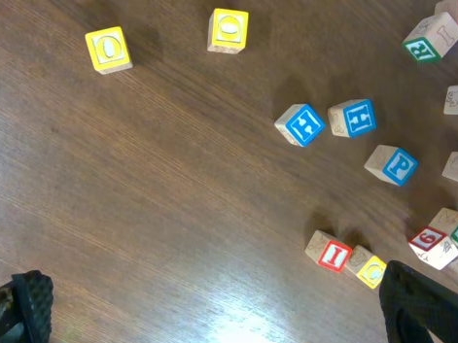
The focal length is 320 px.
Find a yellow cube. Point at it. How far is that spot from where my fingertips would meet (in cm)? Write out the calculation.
Where the fingertips would meet: pixel (203, 287), depth ≈ 9.5 cm
Yellow cube: pixel (229, 22), depth ≈ 27.1 cm
Forward = object depth − fingertip depth = 27.1 − 9.5 = 17.6 cm
Right of the fingertips ≈ 2.0 cm
Down from the fingertips ≈ -16.5 cm
Total distance = √(forward² + right² + down²) = √(17.6² + 2.0² + (-16.5)²) = 24.2 cm
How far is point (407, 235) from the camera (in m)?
0.373
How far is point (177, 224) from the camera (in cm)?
33.3
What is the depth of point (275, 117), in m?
0.325
